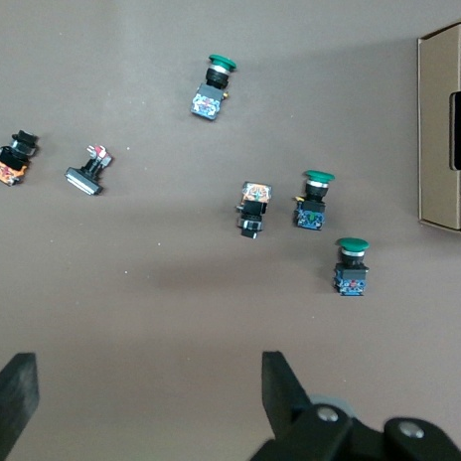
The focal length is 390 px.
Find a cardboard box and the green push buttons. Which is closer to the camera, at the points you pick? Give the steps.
Cardboard box: pixel (453, 122), depth ≈ 45.4 cm
Green push buttons: pixel (314, 200), depth ≈ 53.2 cm
Compare the depths: 45.4 < 53.2
Closer: cardboard box
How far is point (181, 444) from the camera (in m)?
0.644
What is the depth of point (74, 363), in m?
0.626
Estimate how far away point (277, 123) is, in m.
0.534
